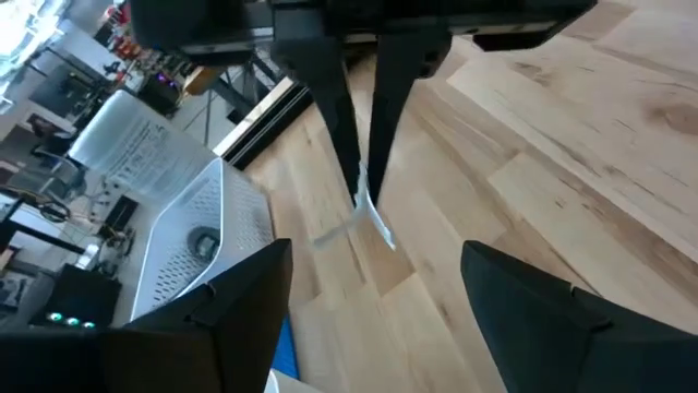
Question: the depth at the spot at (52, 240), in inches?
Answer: 131.9 in

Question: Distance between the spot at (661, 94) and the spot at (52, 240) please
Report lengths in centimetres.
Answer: 440.1 cm

